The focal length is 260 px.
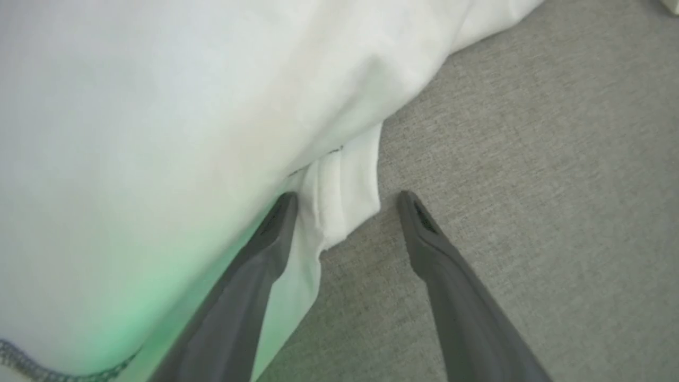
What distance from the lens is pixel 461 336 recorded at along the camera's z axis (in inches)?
2.38

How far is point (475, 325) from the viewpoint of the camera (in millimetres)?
60

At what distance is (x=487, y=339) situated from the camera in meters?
0.056

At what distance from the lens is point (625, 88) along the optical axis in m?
0.120

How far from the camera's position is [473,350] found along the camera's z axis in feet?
0.183
